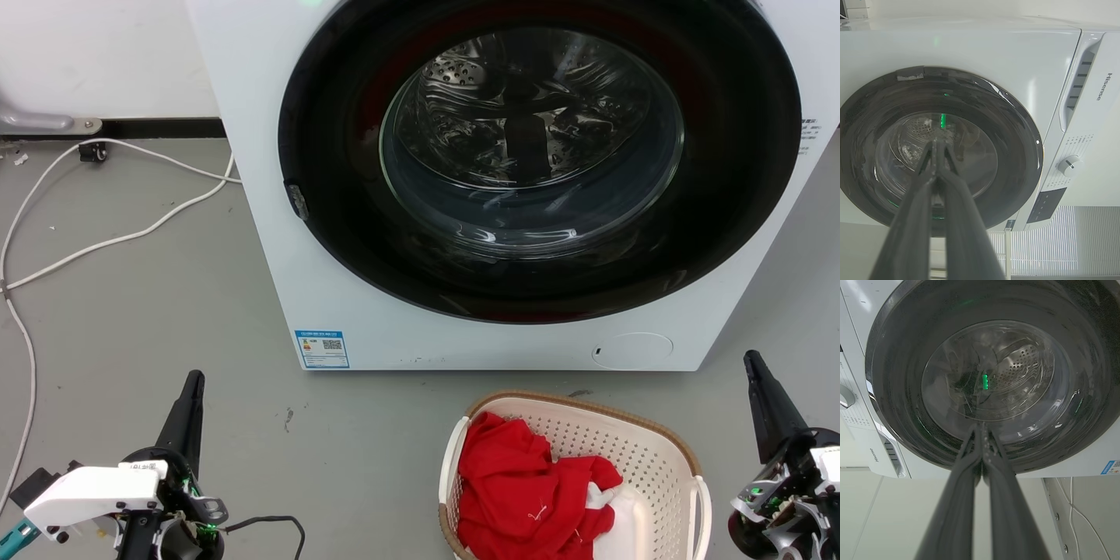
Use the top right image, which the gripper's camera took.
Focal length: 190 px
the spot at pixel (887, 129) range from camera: 39.6 centimeters.
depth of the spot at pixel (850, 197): 44.7 centimeters.
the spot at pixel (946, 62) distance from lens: 34.0 centimeters.
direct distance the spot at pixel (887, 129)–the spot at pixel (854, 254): 90.5 centimeters.
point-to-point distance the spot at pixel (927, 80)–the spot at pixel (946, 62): 5.0 centimeters.
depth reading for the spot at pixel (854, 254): 88.2 centimeters.
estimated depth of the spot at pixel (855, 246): 89.3 centimeters.
